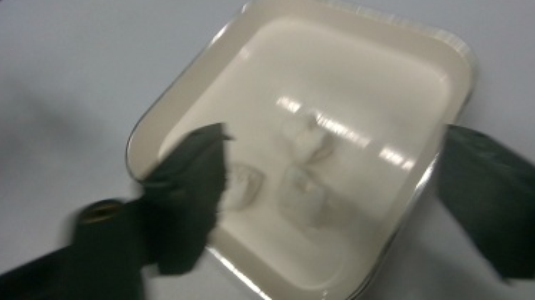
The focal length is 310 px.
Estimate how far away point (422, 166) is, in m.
0.135
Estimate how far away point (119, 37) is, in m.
0.258
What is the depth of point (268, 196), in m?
0.158
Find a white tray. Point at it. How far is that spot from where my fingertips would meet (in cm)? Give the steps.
Where the fingertips would meet: at (325, 146), depth ≈ 11.2 cm
White tray: at (311, 56), depth ≈ 19.7 cm
Forward = object depth - fingertip depth = 19.7 - 11.2 = 8.5 cm
Right of the fingertips ≈ -0.3 cm
Down from the fingertips ≈ -5.2 cm
Straight-line distance = sqrt(forward^2 + right^2 + down^2) = sqrt(8.5^2 + (-0.3)^2 + (-5.2)^2) = 10.0 cm
